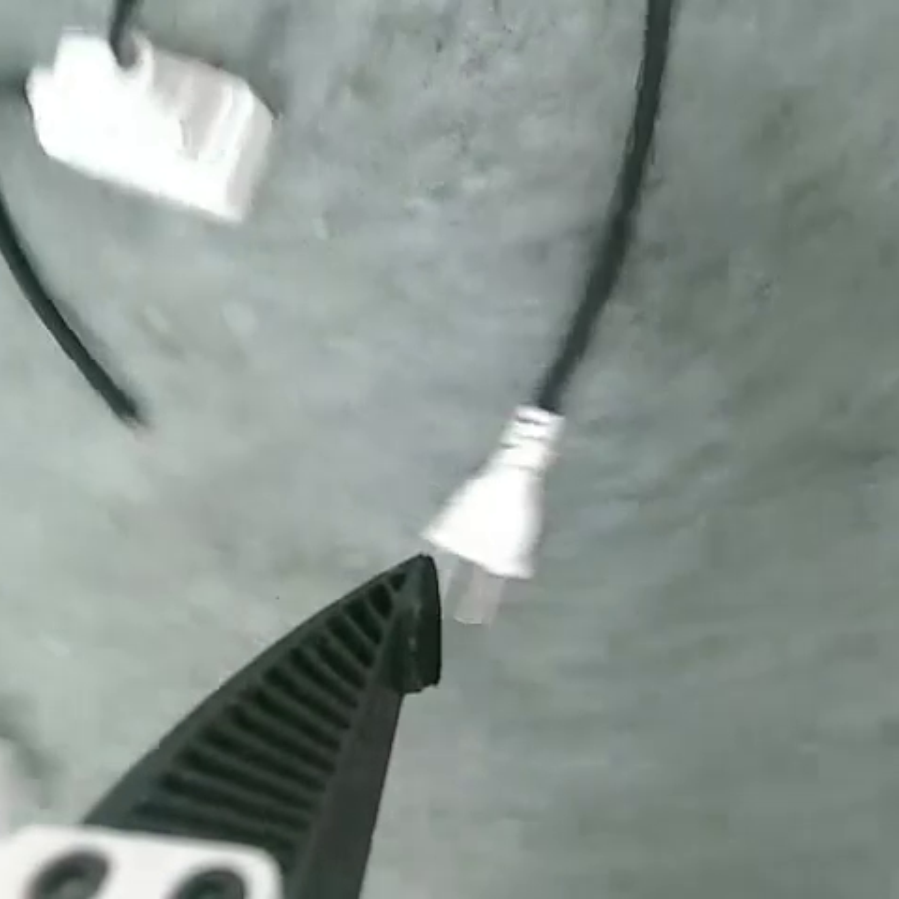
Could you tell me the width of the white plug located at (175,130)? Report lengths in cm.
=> Roughly 3 cm.
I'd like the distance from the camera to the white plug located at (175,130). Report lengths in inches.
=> 8 in or so.
